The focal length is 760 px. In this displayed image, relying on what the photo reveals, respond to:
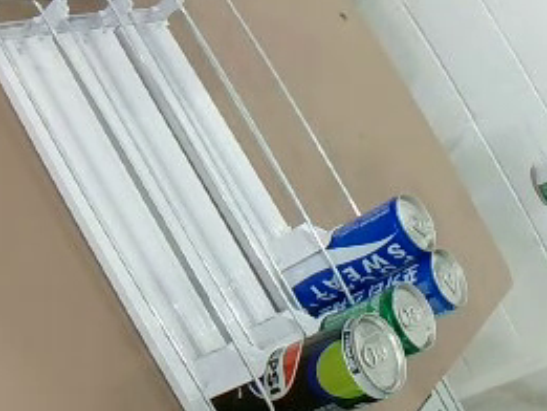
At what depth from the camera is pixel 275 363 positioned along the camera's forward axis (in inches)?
19.23

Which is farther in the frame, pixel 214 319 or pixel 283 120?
pixel 283 120

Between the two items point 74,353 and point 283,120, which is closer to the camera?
point 74,353

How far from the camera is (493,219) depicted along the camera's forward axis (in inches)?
81.44

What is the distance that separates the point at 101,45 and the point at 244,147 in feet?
0.56

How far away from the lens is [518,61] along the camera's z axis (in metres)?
1.91

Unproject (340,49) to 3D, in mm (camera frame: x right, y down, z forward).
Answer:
(89, -207, 987)

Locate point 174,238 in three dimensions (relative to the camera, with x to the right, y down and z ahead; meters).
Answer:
(-0.076, 0.025, 0.580)

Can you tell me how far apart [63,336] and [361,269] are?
0.25 meters

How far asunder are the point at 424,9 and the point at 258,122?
139.6 centimetres

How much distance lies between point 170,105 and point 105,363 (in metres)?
0.25

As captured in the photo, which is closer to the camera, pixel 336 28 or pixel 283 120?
pixel 283 120

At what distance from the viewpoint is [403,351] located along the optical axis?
51.0 centimetres

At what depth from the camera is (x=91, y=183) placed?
54.5 centimetres

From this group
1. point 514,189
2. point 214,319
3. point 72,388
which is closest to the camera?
point 72,388

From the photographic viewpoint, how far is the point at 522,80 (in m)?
1.92

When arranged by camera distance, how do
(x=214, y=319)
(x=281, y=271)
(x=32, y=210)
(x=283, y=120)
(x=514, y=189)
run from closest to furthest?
(x=32, y=210)
(x=214, y=319)
(x=281, y=271)
(x=283, y=120)
(x=514, y=189)

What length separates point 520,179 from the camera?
199.9cm

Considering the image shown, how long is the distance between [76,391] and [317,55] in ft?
1.91

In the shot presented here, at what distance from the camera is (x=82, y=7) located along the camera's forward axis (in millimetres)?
639

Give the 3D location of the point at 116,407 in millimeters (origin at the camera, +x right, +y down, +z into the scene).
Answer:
(-103, 132, 478)

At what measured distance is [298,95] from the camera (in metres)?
0.84

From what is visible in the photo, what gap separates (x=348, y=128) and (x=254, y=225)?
280mm
